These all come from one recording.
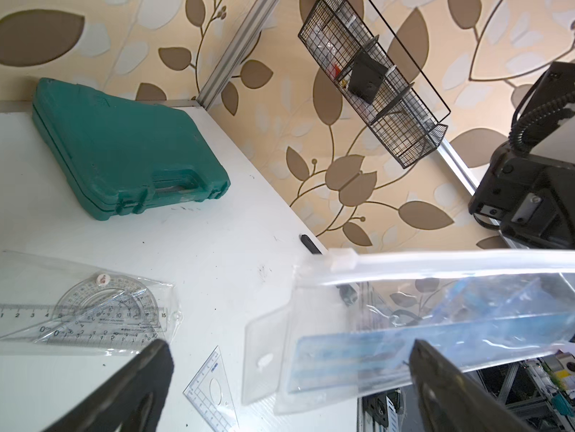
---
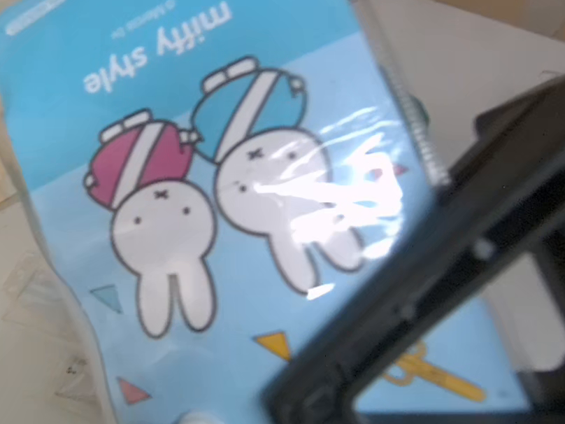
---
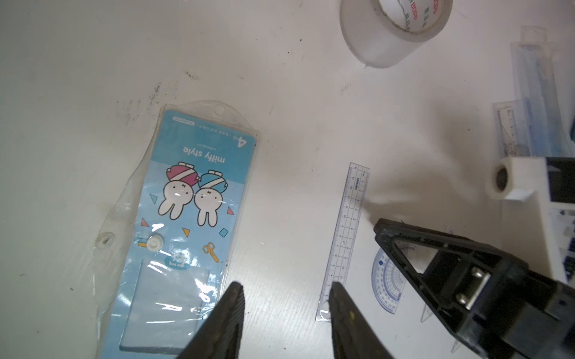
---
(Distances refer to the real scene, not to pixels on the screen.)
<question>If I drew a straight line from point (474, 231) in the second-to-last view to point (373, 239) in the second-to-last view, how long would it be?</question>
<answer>I'd say 1.8 cm.</answer>
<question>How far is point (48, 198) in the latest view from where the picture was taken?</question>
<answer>It's 16.4 cm away.</answer>
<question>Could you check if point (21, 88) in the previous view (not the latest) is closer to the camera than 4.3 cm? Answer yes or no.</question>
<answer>no</answer>
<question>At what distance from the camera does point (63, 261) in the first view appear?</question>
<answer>27.1 cm, roughly.</answer>
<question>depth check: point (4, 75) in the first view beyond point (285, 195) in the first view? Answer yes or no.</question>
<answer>no</answer>
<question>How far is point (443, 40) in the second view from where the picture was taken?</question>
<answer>Somewhere near 61.3 cm.</answer>
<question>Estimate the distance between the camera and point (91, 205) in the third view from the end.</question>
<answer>The camera is 30.4 cm from point (91, 205) in the third view from the end.</answer>
